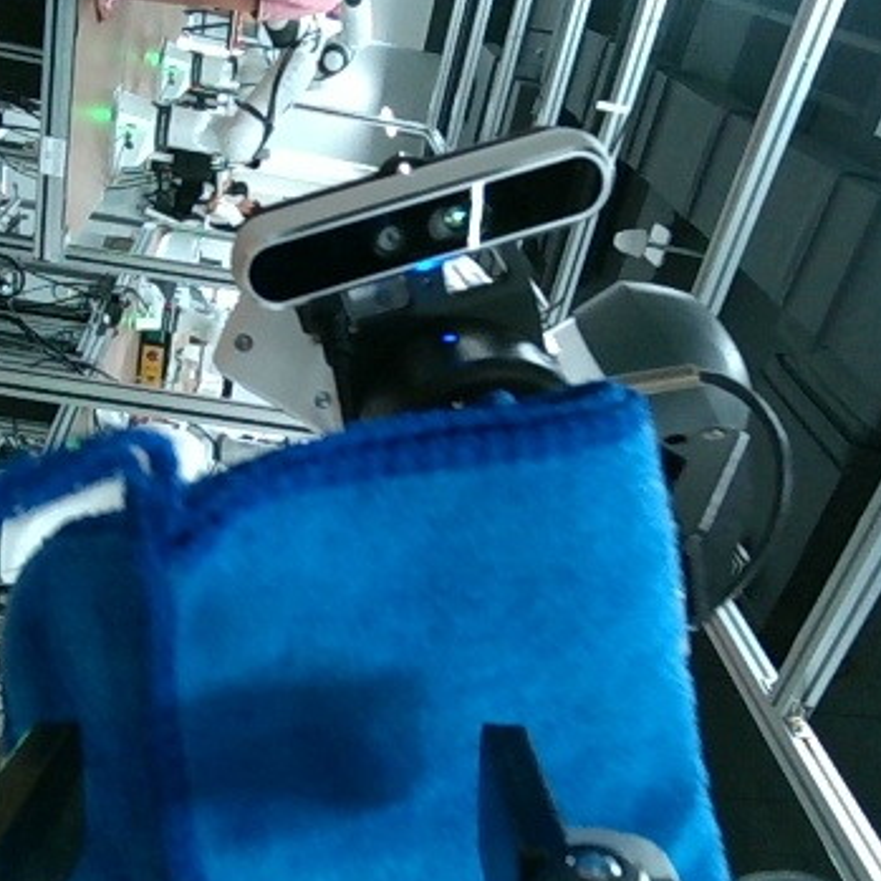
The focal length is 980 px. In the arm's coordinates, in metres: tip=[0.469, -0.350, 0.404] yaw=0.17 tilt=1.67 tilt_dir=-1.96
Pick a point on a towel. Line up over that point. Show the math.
Towel: at (384, 703)
Spot straight below the gripper: (279, 804)
Offset right in the image ≈ 0.014 m
Offset up in the image ≈ -0.012 m (as if seen from straight overhead; perspective puts the point's pixel above the landing spot)
Image right, in the arm's axes = (cos(yaw), sin(yaw)) = (cos(0.17), sin(0.17)) = (0.986, 0.169)
Image up, in the arm's axes = (-sin(yaw), cos(yaw)) = (-0.169, 0.986)
Move = offset right × image right + offset up × image up = 0.014 × (0.986, 0.169) + (-0.012) × (-0.169, 0.986) = (0.016, -0.009) m
Target = tip + move = (0.469, -0.350) + (0.016, -0.009) = (0.485, -0.359) m
Length of the move = √(0.016² + (-0.009)²) = 0.018 m
Lined up before the move (within 0.02 m)? 0.018 < 0.02, so yes
